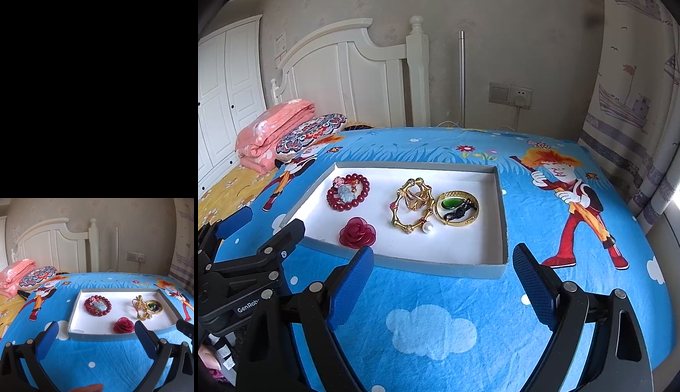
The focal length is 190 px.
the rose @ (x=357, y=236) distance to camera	207 mm
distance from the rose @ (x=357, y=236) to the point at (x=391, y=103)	809 mm
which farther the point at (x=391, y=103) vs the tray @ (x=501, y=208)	The point at (x=391, y=103)
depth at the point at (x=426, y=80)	731 mm
